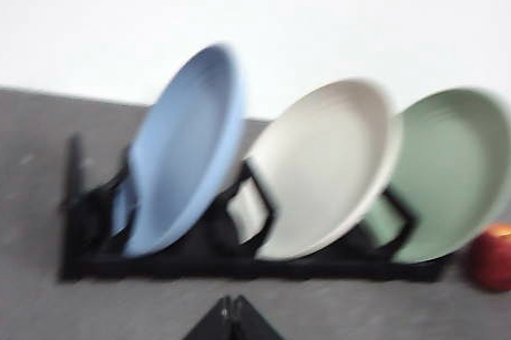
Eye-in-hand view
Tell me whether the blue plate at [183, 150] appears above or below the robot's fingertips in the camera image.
Above.
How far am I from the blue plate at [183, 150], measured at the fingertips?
Roughly 35.4 centimetres.
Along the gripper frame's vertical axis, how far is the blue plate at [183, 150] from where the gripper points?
Down 4.0 centimetres.
